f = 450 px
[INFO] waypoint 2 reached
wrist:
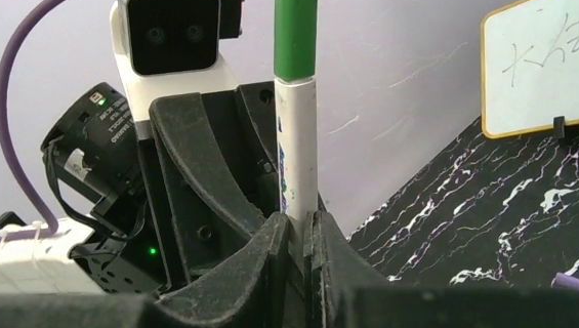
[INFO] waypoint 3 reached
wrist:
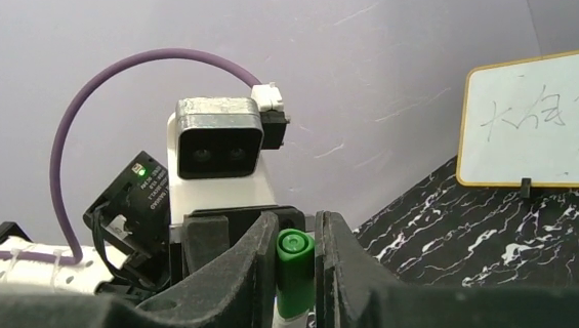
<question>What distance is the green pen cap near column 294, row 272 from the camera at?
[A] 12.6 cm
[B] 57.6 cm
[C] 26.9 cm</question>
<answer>A</answer>
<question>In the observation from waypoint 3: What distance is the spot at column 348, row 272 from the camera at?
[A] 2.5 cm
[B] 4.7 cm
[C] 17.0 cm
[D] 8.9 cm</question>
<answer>D</answer>
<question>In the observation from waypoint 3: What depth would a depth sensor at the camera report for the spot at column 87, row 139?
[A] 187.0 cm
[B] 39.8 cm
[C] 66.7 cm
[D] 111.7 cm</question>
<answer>C</answer>
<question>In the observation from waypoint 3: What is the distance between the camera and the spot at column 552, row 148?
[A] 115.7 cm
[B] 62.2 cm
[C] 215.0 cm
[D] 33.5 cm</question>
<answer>B</answer>
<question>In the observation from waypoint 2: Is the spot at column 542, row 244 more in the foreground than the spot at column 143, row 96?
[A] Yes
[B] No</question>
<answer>B</answer>
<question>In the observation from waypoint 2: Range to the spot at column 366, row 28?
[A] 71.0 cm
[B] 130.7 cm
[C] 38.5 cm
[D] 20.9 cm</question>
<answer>A</answer>
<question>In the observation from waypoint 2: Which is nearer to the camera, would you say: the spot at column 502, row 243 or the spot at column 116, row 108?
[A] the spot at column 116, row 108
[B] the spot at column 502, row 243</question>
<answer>A</answer>
